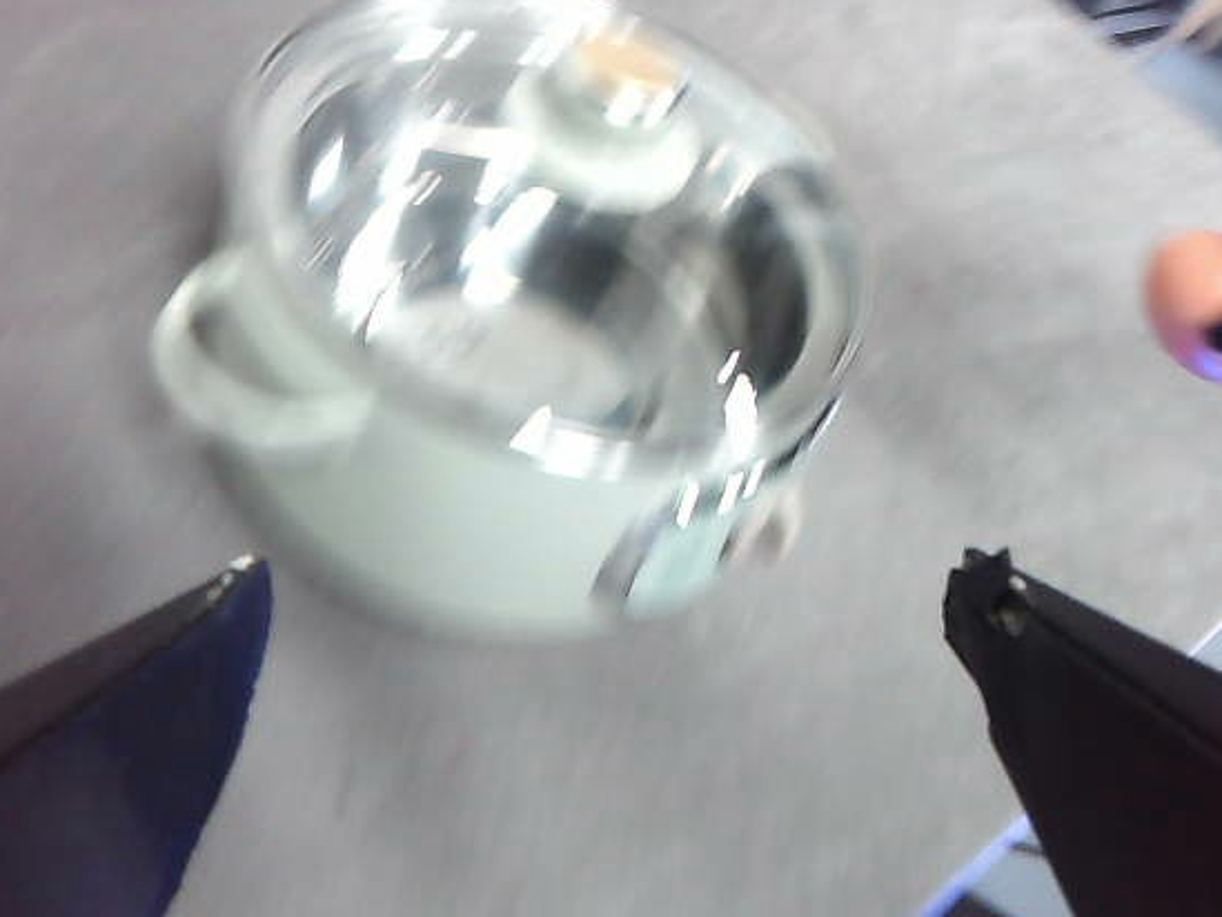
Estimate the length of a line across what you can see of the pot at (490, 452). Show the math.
Physical size: about 21.8 cm
Opposite edges: (225, 204), (826, 427)
Size in the image = sqrt((826 - 225)^2 + (427 - 204)^2) = 641 px
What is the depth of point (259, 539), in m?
0.41
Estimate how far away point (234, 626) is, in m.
0.12
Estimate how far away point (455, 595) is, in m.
0.36
